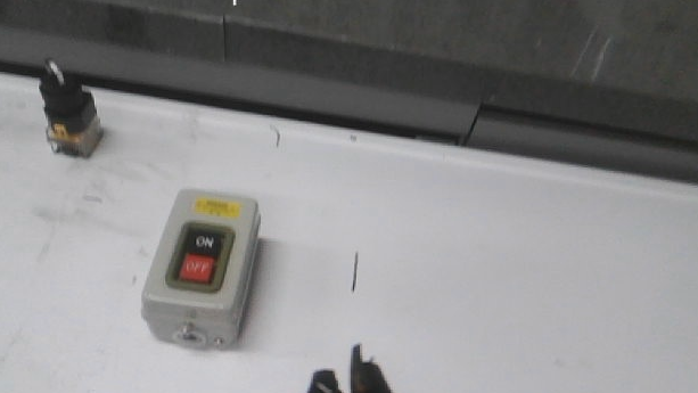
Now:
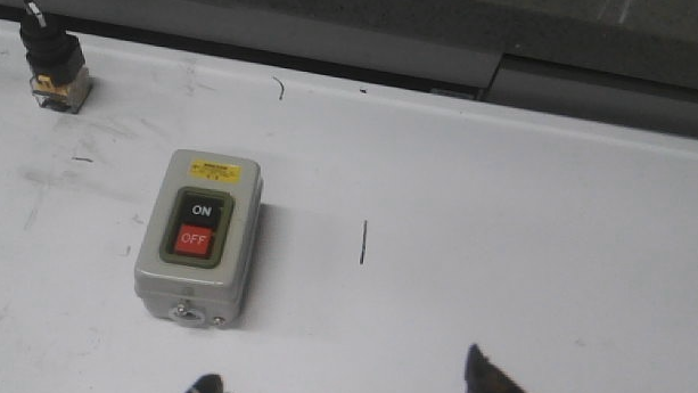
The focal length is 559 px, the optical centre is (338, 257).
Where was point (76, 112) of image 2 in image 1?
[87, 157]
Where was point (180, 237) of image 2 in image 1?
[184, 266]
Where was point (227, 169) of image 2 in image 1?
[228, 206]
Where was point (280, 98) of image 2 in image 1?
[277, 145]
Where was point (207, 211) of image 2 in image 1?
[210, 243]
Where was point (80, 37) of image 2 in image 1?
[93, 92]
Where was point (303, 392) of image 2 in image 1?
out of view
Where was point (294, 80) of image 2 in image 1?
[289, 129]
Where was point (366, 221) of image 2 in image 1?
[357, 253]
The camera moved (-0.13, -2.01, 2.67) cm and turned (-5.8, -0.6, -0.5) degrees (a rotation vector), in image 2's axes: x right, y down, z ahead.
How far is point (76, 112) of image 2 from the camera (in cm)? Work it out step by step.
In image 1: (87, 157)
Lens distortion: small
With the camera's turn undone = (87, 157) rotated by (5.8, 0.6, 0.5) degrees = (89, 96)
Shift in y = 96 - 112 = -16 px
Pixels from centre = 96 - 257 = -161 px
Depth = (focal length * move down - pixels from centre * move ahead) / shift = (559 * (-2.01) - (-161) * 2.67) / (-16) = (-1123.59 - (-429.87)) / (-16) = -693.72 / (-16) = 43.4 cm
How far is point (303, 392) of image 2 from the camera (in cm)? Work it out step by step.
In image 1: out of view, so can't triangulate
Depth by eye: about 33.0 cm
